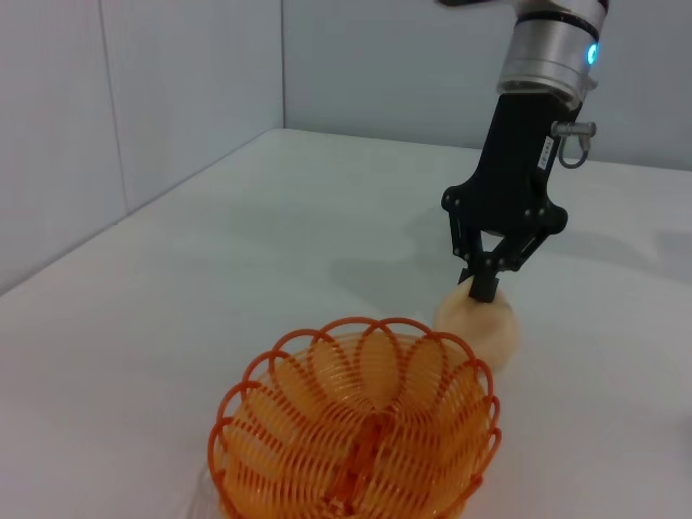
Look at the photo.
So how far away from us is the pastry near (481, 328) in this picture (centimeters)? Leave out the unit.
43.6
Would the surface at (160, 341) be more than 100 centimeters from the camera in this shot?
No.
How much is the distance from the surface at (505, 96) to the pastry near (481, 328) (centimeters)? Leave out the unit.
14.9
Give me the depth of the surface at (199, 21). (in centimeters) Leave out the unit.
68.8
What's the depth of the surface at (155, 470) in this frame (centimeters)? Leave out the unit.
35.1
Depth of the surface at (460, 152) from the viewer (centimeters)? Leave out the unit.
86.2
